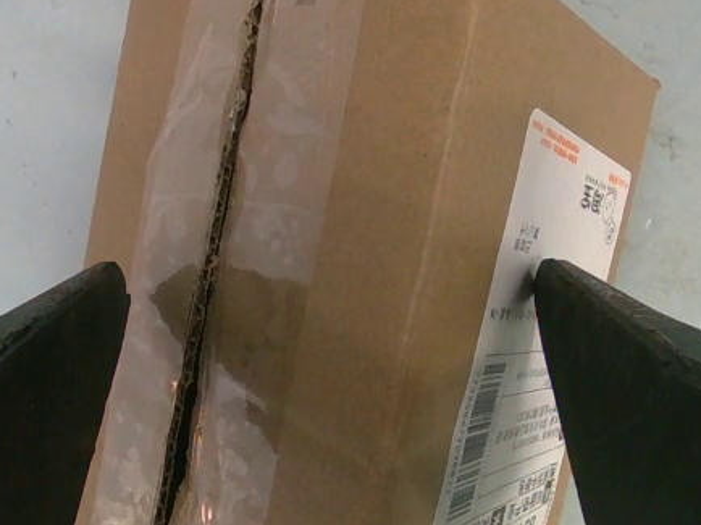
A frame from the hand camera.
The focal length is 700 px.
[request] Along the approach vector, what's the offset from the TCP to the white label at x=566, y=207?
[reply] Roughly 1.3 centimetres
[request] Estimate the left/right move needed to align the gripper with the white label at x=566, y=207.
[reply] 5.2 centimetres right
